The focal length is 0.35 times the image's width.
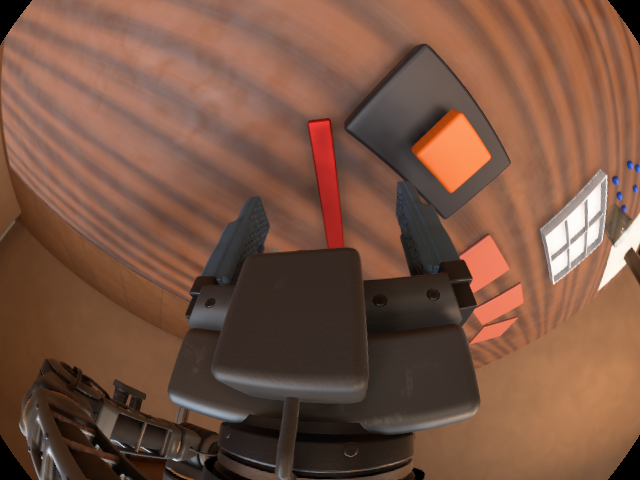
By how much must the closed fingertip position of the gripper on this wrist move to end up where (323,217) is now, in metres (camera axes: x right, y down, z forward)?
(-0.003, 0.004, 0.058)

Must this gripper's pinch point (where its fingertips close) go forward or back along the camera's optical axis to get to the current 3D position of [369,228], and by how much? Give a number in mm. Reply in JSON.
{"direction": "forward", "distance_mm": 74}

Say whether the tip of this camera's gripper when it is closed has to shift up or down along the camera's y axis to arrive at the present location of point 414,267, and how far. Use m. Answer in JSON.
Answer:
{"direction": "down", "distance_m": 0.040}

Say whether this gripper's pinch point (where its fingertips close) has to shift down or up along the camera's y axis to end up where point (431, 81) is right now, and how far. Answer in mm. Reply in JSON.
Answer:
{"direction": "up", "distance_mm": 82}

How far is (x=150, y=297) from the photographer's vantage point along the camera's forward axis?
82.30 inches

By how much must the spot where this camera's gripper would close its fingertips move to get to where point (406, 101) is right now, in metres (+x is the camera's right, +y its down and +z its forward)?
(0.052, -0.069, -0.030)

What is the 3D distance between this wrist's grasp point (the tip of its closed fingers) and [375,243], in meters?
0.107

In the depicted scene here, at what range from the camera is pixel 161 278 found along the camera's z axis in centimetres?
32.9

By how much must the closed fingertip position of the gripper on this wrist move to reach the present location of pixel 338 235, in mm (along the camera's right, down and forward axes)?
(12, 20, 72)

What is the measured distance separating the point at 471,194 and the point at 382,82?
0.406 ft

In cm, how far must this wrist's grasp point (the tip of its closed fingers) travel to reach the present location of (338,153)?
5.2

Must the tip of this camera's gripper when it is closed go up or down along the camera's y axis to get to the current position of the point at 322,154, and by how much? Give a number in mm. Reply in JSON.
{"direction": "up", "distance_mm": 43}

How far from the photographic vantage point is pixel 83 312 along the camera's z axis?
6.589ft

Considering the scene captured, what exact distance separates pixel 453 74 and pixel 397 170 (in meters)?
0.088

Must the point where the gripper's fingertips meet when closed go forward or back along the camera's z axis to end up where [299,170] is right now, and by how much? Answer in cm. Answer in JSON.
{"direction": "forward", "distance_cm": 3.4}

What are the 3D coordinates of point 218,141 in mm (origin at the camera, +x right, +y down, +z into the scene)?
(-89, -86, 171)

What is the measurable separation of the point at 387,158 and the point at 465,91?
0.269 ft

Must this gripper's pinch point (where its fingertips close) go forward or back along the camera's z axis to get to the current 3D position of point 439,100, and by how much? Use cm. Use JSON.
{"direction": "back", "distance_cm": 3.5}

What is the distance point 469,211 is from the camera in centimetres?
20.5

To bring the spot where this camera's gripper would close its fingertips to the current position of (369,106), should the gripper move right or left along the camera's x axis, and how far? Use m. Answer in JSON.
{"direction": "right", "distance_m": 0.027}
